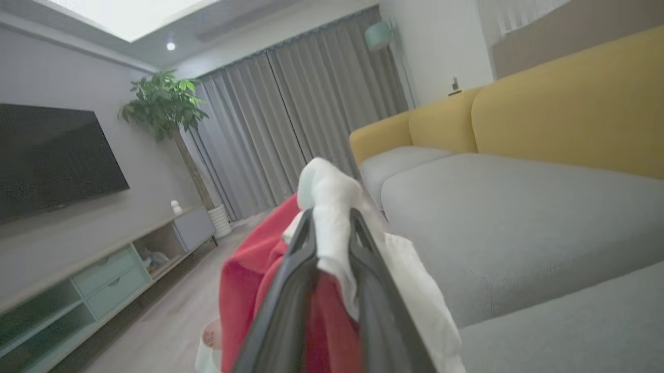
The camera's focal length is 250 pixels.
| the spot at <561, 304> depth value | 1.1 feet |
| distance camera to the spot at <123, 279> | 5.2 feet |
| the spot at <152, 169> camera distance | 8.5 feet |
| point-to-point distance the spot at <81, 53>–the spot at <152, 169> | 3.9 feet |
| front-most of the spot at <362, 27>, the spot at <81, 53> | the spot at <81, 53> |
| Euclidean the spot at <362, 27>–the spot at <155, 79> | 8.2 feet |
